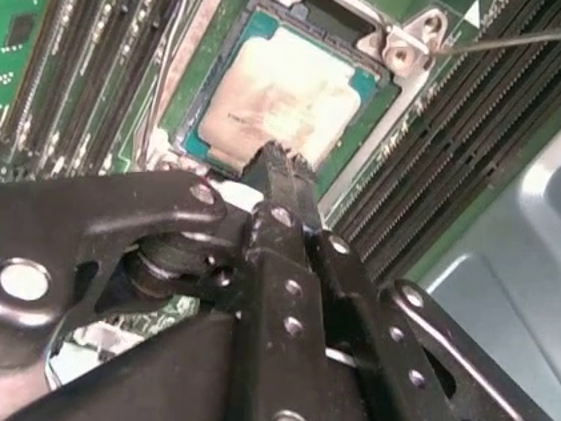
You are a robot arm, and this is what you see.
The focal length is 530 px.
Q: distance between the surface at (x=540, y=348) and the surface at (x=476, y=260)?
A) 1.8 inches
B) 3.8 inches
Answer:
A
Q: distance between the surface at (x=323, y=76) and the surface at (x=300, y=329)?
A) 4.1 inches
B) 7.8 inches
C) 2.2 inches
Answer:
A
Q: distance between the surface at (x=417, y=385) and the surface at (x=179, y=348)?
A) 3.0 inches
B) 1.6 inches
C) 5.6 inches
D) 0.8 inches
Answer:
B
Would the surface at (x=300, y=329) be more than 7.5 inches from the camera in this shot?
A) Yes
B) No
Answer:
B
Does the surface at (x=424, y=389) fall at a range of less than 2.6 inches from the camera?
A) No
B) Yes
Answer:
A
how far away is the surface at (x=540, y=348) from the camera in this shot
A) 20.6 inches
B) 14.0 inches
C) 9.5 inches
D) 6.5 inches
Answer:
D
Can you tell how far the surface at (x=417, y=385) is from the camera?
A) 5.0 inches
B) 3.4 inches
Answer:
B
Order the surface at (x=179, y=348) and the surface at (x=476, y=260) by distance to the camera: which is closest?
A) the surface at (x=476, y=260)
B) the surface at (x=179, y=348)
Answer:
B
